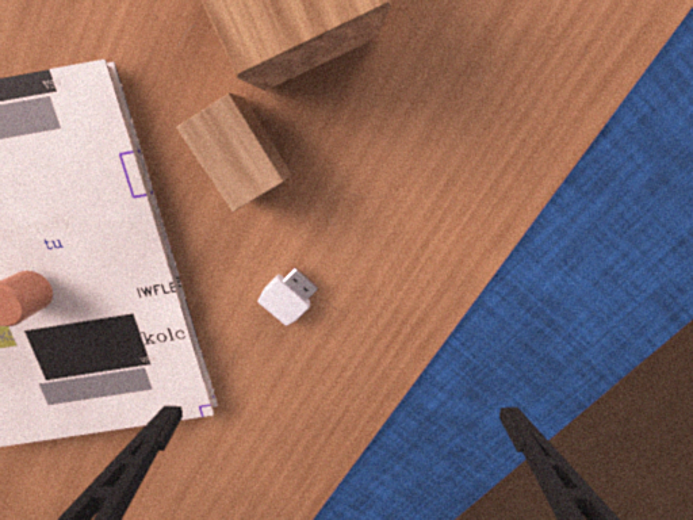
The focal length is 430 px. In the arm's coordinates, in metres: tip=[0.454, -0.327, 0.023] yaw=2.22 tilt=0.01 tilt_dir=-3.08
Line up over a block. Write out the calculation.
Block: at (234, 150)
Going straight down, the gripper lands at: (341, 299)
Error right in the picture ≈ -0.047 m
Error up in the picture ≈ 0.082 m
Picture right, in the arm's axes = (cos(yaw), sin(yaw)) = (cos(2.22), sin(2.22)) = (-0.605, 0.797)
Picture up, in the arm's axes = (-sin(yaw), cos(yaw)) = (-0.797, -0.605)
Move = error right × picture right + error up × picture up = -0.047 × (-0.605, 0.797) + 0.082 × (-0.797, -0.605) = (-0.037, -0.087) m
Target = tip + move = (0.454, -0.327) + (-0.037, -0.087) = (0.417, -0.414) m
Distance to move = √((-0.037)² + (-0.087)²) = 0.095 m
Lined up before moving (within 0.02 m)? 0.095 ≥ 0.02, so no
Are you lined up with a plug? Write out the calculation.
Plug: at (288, 295)
Going straight down, the gripper lands at: (341, 299)
Error right in the picture ≈ -0.029 m
Error up in the picture ≈ 0.005 m
Picture right, in the arm's axes = (cos(yaw), sin(yaw)) = (cos(2.22), sin(2.22)) = (-0.605, 0.797)
Picture up, in the arm's axes = (-sin(yaw), cos(yaw)) = (-0.797, -0.605)
Move = error right × picture right + error up × picture up = -0.029 × (-0.605, 0.797) + 0.005 × (-0.797, -0.605) = (0.014, -0.026) m
Target = tip + move = (0.454, -0.327) + (0.014, -0.026) = (0.468, -0.353) m
Distance to move = √(0.014² + (-0.026)²) = 0.030 m
Lined up (within 0.02 m)? 0.030 ≥ 0.02, so no
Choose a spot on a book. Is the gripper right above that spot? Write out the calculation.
Book: at (91, 264)
Going straight down, the gripper lands at: (341, 299)
Error right in the picture ≈ -0.131 m
Error up in the picture ≈ 0.023 m
Picture right, in the arm's axes = (cos(yaw), sin(yaw)) = (cos(2.22), sin(2.22)) = (-0.605, 0.797)
Picture up, in the arm's axes = (-sin(yaw), cos(yaw)) = (-0.797, -0.605)
Move = error right × picture right + error up × picture up = -0.131 × (-0.605, 0.797) + 0.023 × (-0.797, -0.605) = (0.061, -0.118) m
Target = tip + move = (0.454, -0.327) + (0.061, -0.118) = (0.515, -0.445) m
Distance to move = √(0.061² + (-0.118)²) = 0.133 m
Lined up (within 0.02 m)? 0.133 ≥ 0.02, so no
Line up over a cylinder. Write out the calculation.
Cylinder: at (23, 297)
Going straight down, the gripper lands at: (341, 299)
Error right in the picture ≈ -0.153 m
Error up in the picture ≈ 0.013 m
Picture right, in the arm's axes = (cos(yaw), sin(yaw)) = (cos(2.22), sin(2.22)) = (-0.605, 0.797)
Picture up, in the arm's axes = (-sin(yaw), cos(yaw)) = (-0.797, -0.605)
Move = error right × picture right + error up × picture up = -0.153 × (-0.605, 0.797) + 0.013 × (-0.797, -0.605) = (0.082, -0.130) m
Target = tip + move = (0.454, -0.327) + (0.082, -0.130) = (0.536, -0.457) m
Distance to move = √(0.082² + (-0.130)²) = 0.154 m
Lined up before moving (within 0.02 m)? 0.154 ≥ 0.02, so no
